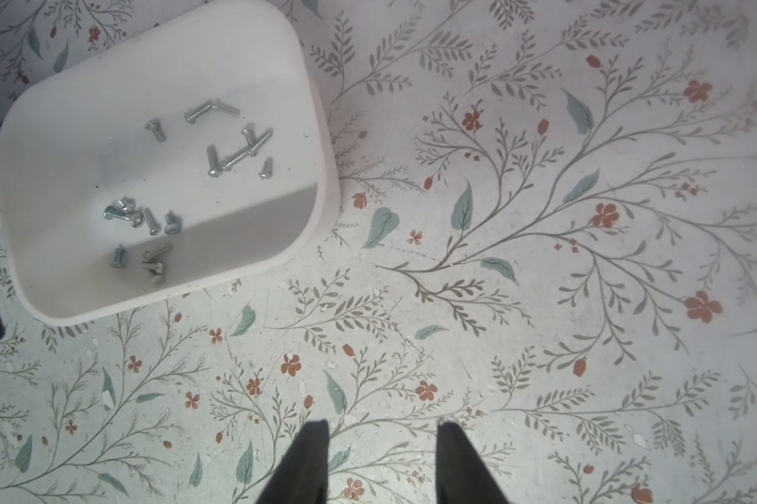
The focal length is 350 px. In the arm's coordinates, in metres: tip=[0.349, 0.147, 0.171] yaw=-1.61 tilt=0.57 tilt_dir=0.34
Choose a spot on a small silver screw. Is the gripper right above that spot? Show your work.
Small silver screw: pixel (202, 109)
Spot straight below the gripper: (432, 334)
Gap right in the picture ≈ -0.187 m
Gap up in the picture ≈ 0.166 m
Picture right, in the arm's axes = (cos(yaw), sin(yaw)) = (cos(-1.61), sin(-1.61)) = (-0.039, -0.999)
Picture up, in the arm's axes = (-sin(yaw), cos(yaw)) = (0.999, -0.039)
Move = gap right × picture right + gap up × picture up = -0.187 × (-0.039, -0.999) + 0.166 × (0.999, -0.039) = (0.173, 0.180) m
New position = tip + move = (0.349, 0.147) + (0.173, 0.180) = (0.522, 0.327) m
Length of the move = √(0.173² + 0.180²) = 0.250 m
Lined up (within 0.02 m)? 0.250 ≥ 0.02, so no
